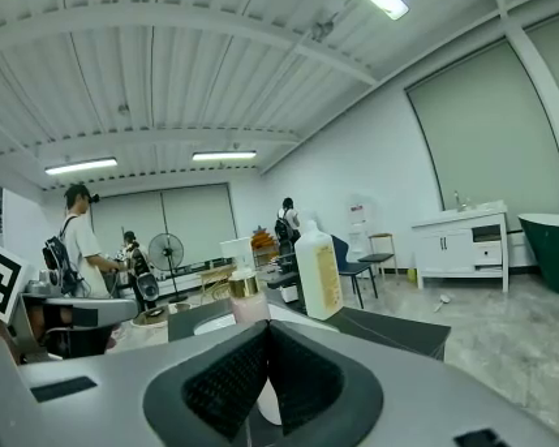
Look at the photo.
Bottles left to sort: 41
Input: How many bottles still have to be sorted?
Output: 41 bottles
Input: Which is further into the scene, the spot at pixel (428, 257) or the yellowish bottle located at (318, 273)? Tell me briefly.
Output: The spot at pixel (428, 257) is more distant.
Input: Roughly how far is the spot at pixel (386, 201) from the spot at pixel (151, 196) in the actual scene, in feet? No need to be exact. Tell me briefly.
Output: Somewhere around 16 feet.
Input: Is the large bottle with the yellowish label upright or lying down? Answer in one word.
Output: Upright
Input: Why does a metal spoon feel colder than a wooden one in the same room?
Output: Metal conducts heat away from your hand faster than wood does.
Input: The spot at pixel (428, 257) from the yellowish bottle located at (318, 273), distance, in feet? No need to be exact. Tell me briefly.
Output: Around 7 feet, point to point.
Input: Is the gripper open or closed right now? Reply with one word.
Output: Closed
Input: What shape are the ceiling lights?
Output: Long and rectangular
